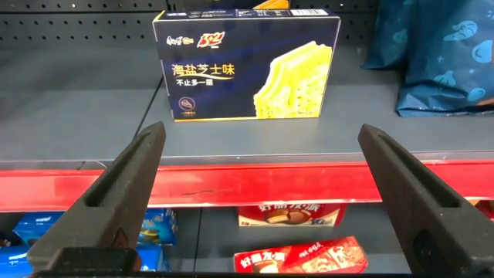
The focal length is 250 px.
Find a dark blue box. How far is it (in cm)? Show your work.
Location: (251, 66)
Endpoints: (162, 66), (331, 62)
Apparent size = sqrt((331 - 162)^2 + (66 - 62)^2) = 169 px
Real size: about 15.6 cm
Distance from the camera = focal length * real size / apparent size = 250 * 15.6 / 169 = 23.1 cm
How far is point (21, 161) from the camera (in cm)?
22.8
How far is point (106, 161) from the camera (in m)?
0.229
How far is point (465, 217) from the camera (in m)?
0.072
